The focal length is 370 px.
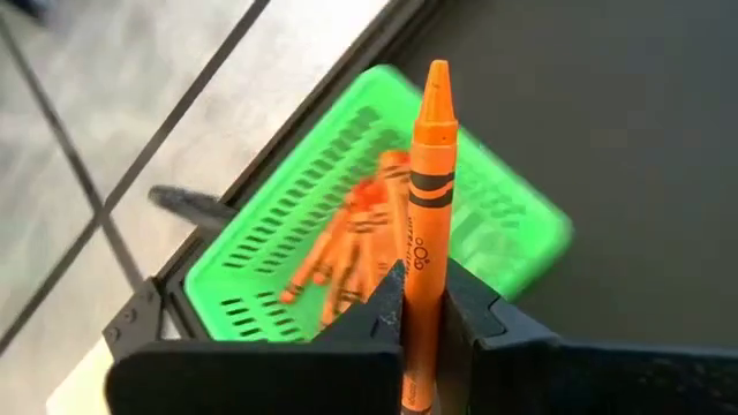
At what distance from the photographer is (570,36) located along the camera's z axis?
19.2 centimetres

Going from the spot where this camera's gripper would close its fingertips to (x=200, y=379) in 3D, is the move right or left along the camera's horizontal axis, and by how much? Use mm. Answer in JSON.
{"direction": "left", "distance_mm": 26}

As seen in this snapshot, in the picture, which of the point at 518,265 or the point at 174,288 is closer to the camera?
the point at 518,265

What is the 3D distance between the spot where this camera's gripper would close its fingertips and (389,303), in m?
0.035

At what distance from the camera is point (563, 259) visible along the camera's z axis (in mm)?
176

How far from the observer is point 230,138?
1372 millimetres

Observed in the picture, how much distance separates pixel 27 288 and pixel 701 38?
2.410 metres

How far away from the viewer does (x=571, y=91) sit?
187mm

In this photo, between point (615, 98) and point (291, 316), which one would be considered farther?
point (291, 316)

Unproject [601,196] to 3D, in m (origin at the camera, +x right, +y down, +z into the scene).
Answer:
(0.108, -0.007, 0.174)

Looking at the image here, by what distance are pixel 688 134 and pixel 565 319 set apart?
10.0cm

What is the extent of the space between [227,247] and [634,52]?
0.725 feet

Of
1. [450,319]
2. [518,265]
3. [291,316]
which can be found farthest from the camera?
[291,316]

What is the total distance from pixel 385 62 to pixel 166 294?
0.210 meters

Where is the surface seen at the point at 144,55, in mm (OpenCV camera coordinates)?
(-1035, -706, 1679)

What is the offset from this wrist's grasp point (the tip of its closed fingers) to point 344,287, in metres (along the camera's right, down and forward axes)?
(-0.025, 0.022, 0.093)

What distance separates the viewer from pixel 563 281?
17.4cm

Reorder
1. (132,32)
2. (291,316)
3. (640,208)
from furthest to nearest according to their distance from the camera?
1. (132,32)
2. (291,316)
3. (640,208)

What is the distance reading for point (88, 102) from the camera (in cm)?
179.3

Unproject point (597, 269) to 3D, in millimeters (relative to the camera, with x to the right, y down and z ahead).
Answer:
(103, 27, 170)

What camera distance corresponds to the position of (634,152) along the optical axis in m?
0.172

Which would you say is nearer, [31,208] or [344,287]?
[344,287]

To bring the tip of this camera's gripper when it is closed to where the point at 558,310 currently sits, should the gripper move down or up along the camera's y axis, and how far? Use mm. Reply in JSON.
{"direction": "down", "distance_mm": 27}

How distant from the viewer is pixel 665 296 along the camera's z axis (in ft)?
0.520

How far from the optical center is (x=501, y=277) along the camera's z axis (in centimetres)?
13.4

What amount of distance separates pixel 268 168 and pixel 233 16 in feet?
5.089

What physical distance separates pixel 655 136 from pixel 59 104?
98.05 inches
